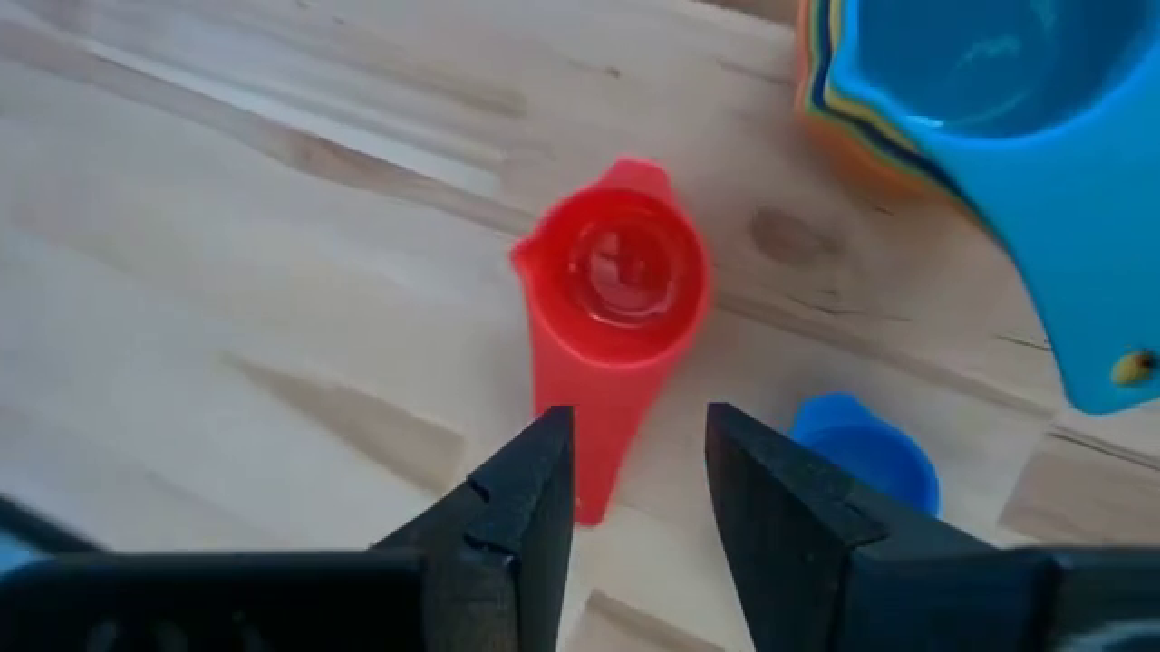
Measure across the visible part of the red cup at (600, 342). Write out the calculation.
Actual size ≈ 5.5 cm
Edge pixels: (534, 353), (697, 328)
Size in the image = √((697 - 534)² + (353 - 328)²) = 165 px
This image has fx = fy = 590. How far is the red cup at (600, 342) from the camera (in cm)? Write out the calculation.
Depth = focal length × actual size / size in the image = 590 × 5.5 / 165 = 19.7 cm
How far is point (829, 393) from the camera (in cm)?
18.8
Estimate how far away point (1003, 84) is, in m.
0.142
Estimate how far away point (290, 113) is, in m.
0.239
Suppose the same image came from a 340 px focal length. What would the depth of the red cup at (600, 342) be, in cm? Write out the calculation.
Depth = focal length × actual size / size in the image = 340 × 5.5 / 165 = 11.3 cm
